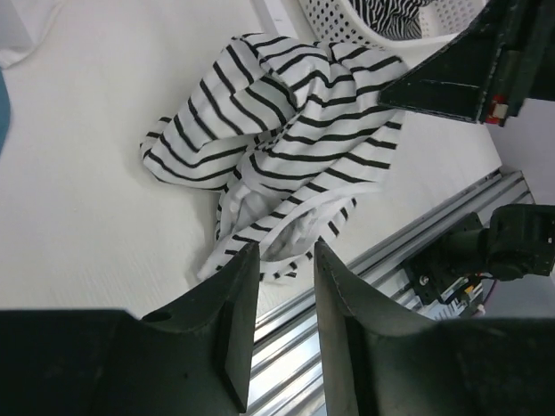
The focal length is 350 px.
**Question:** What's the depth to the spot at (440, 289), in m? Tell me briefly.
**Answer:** 0.491m, roughly.

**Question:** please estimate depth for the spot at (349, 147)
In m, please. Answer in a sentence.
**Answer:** I'd estimate 0.301m.

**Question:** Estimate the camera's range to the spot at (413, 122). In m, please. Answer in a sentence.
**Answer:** It's 0.556m away.

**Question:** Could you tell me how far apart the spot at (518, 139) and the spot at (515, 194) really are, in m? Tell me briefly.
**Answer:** ~0.108m

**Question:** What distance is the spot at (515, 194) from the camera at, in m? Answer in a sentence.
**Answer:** It's 0.665m away.

